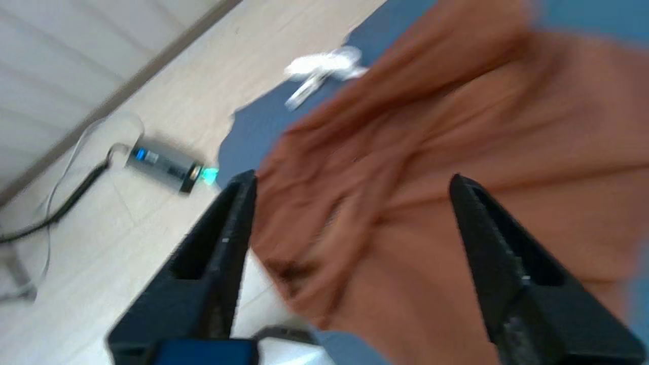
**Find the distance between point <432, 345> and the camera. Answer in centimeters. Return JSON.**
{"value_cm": 25.5}

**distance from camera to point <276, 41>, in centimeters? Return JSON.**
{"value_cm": 110.6}

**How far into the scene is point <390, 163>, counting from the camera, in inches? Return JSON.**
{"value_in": 11.0}

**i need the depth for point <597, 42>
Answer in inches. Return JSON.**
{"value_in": 10.3}

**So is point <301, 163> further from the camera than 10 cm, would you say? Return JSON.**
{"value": true}

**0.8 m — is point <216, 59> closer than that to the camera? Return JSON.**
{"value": false}

